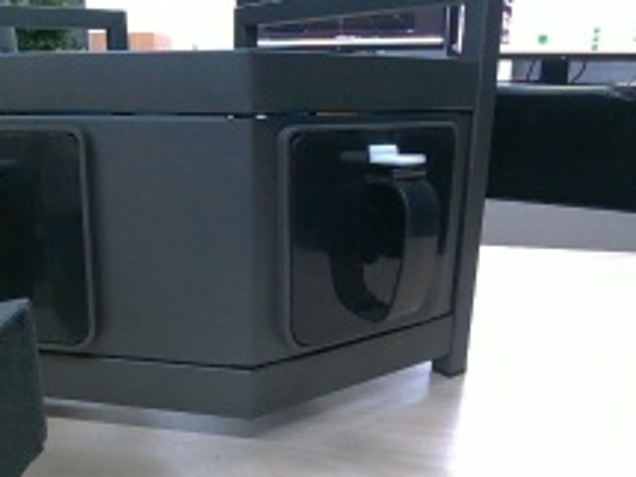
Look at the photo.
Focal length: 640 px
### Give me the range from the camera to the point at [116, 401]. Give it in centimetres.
About 21.5 centimetres

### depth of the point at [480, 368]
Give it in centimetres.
About 28.5 centimetres

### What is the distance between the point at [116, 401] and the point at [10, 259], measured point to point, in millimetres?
About 60 millimetres

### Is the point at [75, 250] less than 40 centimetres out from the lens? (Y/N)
Y

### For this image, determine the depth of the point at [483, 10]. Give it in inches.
About 9.4 inches

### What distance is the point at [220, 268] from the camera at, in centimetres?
About 19.8 centimetres

